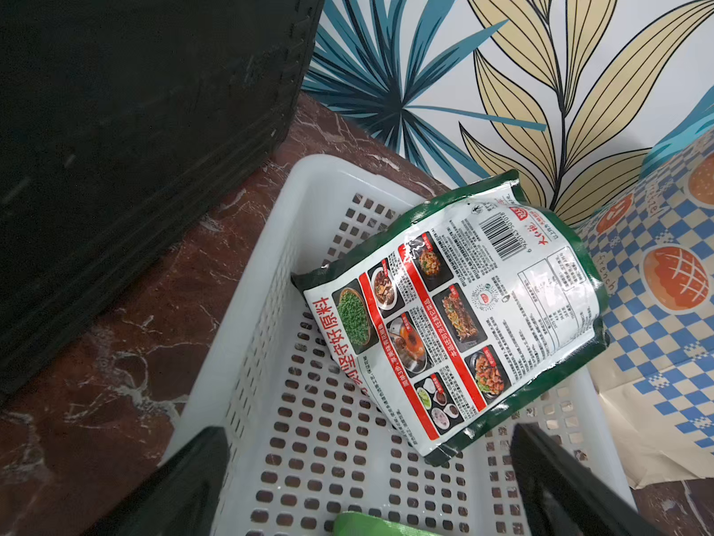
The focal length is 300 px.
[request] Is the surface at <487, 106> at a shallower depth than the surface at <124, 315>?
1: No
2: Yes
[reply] 1
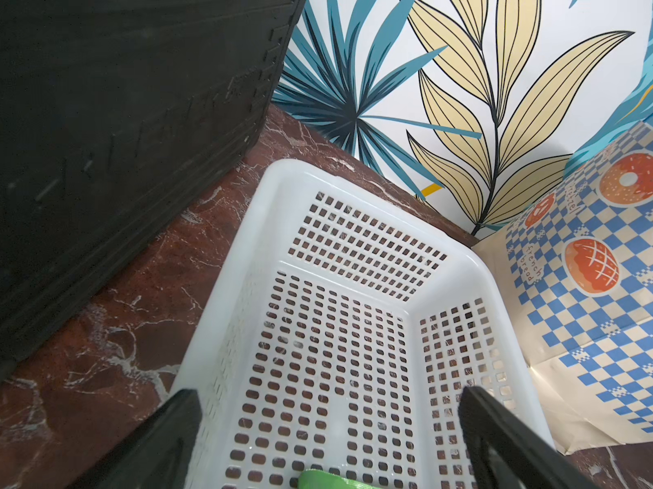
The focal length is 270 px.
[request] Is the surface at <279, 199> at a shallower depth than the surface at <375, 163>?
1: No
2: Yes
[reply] 2
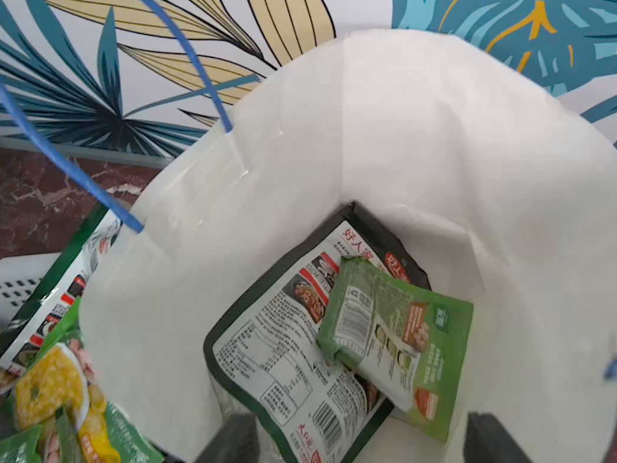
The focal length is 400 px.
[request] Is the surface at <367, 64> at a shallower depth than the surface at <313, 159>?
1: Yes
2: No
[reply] 1
